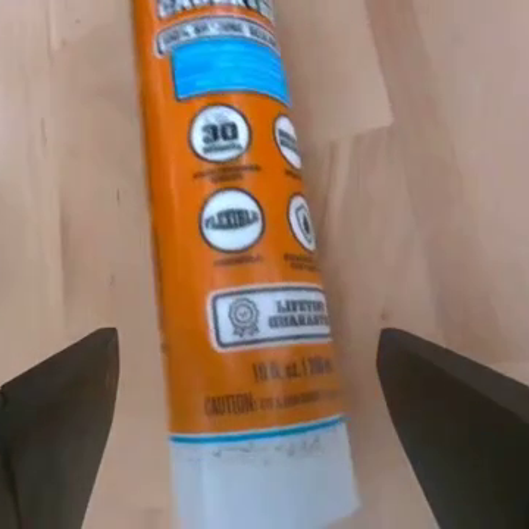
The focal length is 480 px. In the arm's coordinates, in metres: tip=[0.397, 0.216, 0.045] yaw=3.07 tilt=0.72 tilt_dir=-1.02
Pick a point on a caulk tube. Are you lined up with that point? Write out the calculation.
Caulk tube: pixel (260, 447)
Spot straight below the gripper: (258, 348)
Gap right in the image ≈ 0.000 m
Gap up in the image ≈ -0.023 m
Image right, in the arm's axes = (cos(yaw), sin(yaw)) = (cos(3.07), sin(3.07)) = (-0.997, 0.072)
Image up, in the arm's axes = (-sin(yaw), cos(yaw)) = (-0.072, -0.997)
Move = gap right · image right + gap up · image up = 0.000 · (-0.997, 0.072) + (-0.023) · (-0.072, -0.997) = (0.002, 0.023) m
Target = tip + move = (0.397, 0.216) + (0.002, 0.023) = (0.399, 0.239) m
Distance to move = √(0.002² + 0.023²) = 0.023 m
Lined up (within 0.02 m)? 0.023 ≥ 0.02, so no
